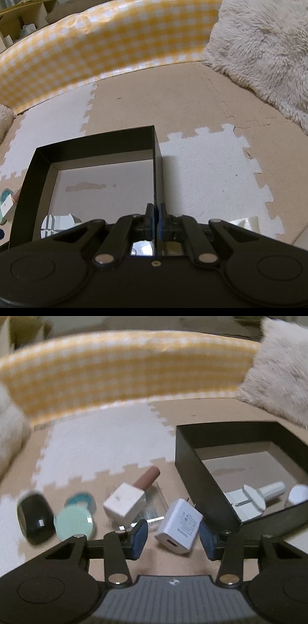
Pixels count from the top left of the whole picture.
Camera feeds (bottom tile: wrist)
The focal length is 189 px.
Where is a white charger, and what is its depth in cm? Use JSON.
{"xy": [178, 527], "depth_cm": 17.9}
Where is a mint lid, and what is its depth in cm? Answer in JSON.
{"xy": [74, 523], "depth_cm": 18.7}
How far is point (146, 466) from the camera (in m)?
0.298
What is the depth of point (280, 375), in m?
0.441
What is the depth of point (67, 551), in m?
0.081
